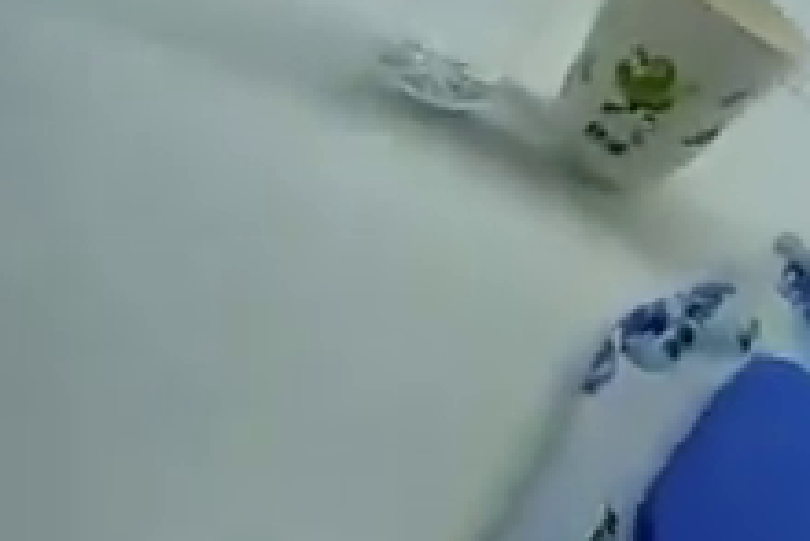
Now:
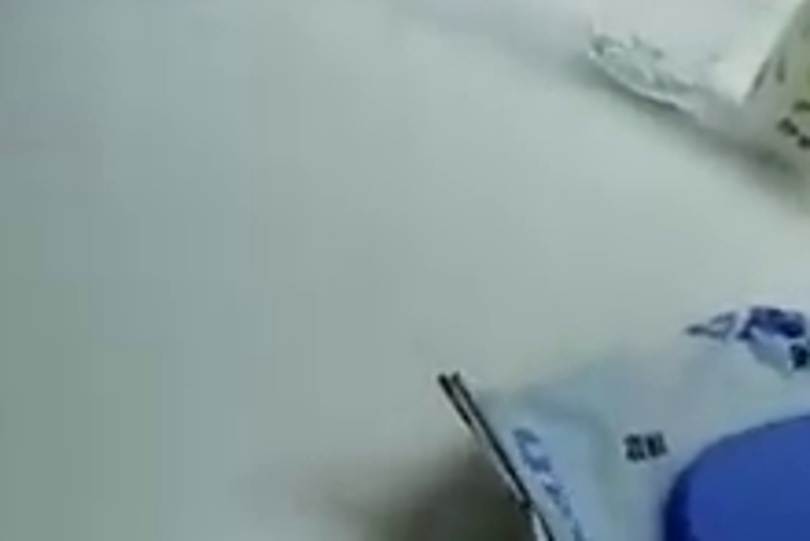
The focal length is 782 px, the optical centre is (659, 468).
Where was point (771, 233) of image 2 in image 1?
[577, 251]
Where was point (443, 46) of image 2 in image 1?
[210, 69]
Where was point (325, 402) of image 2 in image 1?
[1, 492]
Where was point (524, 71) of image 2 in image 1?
[294, 90]
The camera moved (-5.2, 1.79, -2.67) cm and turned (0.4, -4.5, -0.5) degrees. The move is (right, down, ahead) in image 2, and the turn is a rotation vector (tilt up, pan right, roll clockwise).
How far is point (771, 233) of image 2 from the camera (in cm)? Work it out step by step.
Match in image 1: (577, 251)
Lens distortion: too large to triangulate
Depth ≈ 27.0 cm
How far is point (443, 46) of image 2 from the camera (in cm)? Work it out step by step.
Match in image 1: (210, 69)
Lens distortion: too large to triangulate
Depth ≈ 23.2 cm
